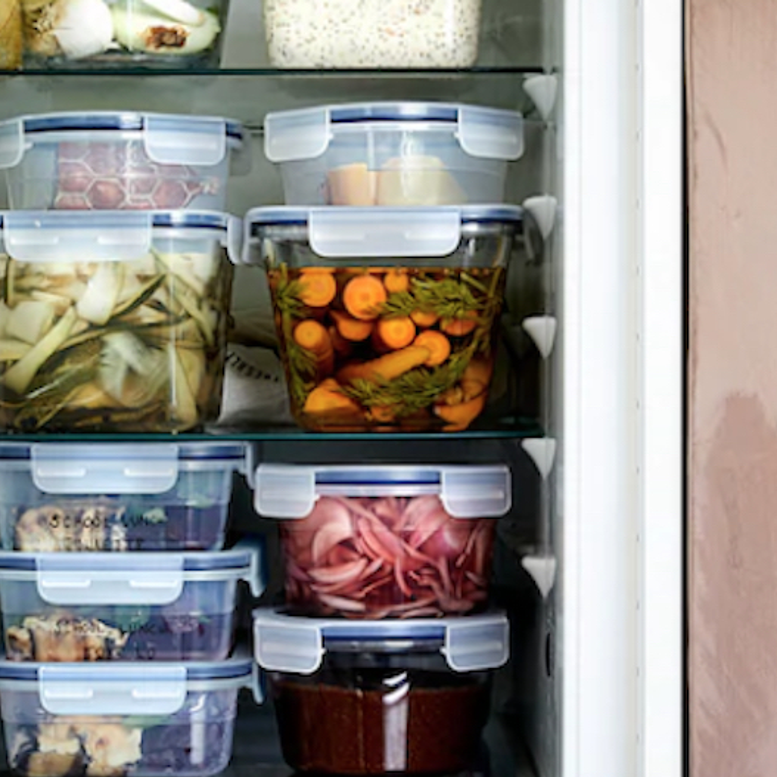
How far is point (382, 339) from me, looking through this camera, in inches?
Approx. 56.4in.
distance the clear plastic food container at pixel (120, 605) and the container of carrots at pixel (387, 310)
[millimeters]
Approx. 228mm.
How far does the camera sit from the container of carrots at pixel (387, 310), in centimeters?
Approx. 142.5cm.
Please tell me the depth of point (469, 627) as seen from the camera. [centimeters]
Approx. 147.0cm.
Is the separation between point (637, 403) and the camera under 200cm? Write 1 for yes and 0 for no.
1
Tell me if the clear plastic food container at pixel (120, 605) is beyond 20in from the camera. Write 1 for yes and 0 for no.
1
